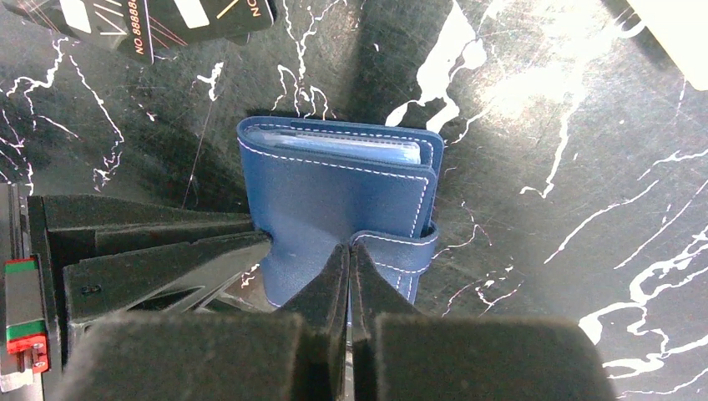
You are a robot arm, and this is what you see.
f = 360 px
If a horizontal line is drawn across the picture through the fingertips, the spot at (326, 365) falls below it.
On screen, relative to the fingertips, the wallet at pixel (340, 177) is higher.
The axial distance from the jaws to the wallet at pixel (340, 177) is 1.2 cm.
